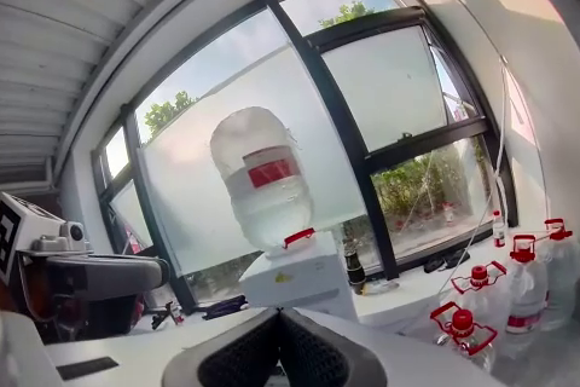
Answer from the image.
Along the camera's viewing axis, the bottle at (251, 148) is 50.3 centimetres out.
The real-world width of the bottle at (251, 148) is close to 22.5 centimetres.
